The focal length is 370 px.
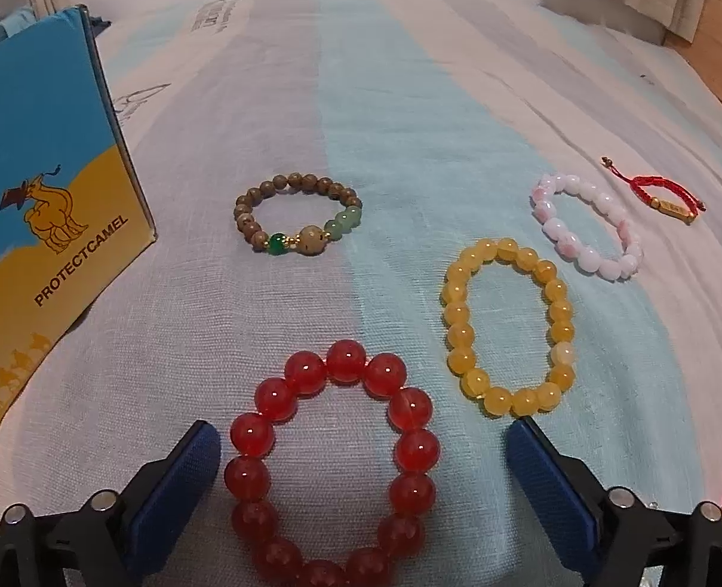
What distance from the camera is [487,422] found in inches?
4.33

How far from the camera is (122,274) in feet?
0.471

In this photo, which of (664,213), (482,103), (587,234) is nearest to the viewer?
(587,234)

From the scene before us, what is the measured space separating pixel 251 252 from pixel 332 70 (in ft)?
0.911

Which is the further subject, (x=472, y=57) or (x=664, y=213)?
(x=472, y=57)

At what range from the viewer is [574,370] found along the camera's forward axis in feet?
0.399

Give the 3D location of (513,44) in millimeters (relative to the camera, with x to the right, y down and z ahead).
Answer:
(271, -457, 510)

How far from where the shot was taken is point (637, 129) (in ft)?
1.044

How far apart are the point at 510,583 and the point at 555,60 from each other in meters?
0.713

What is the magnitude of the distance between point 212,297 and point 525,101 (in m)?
0.347

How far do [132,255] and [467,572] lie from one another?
0.182 meters

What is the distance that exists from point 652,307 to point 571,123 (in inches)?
9.00

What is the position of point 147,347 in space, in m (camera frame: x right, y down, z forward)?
(-0.081, 0.019, 0.122)

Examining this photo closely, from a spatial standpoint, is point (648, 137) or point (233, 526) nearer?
point (233, 526)

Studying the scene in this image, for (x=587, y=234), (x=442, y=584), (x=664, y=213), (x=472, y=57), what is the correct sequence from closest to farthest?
(x=442, y=584) → (x=587, y=234) → (x=664, y=213) → (x=472, y=57)

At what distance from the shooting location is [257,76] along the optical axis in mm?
324

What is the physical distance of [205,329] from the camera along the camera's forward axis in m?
0.128

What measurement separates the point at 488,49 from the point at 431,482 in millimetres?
594

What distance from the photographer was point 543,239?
6.50 inches

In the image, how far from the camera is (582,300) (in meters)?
0.142

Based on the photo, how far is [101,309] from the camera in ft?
0.431

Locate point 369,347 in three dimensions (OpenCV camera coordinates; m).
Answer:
(0.003, 0.019, 0.126)

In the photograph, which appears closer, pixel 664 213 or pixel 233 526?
pixel 233 526
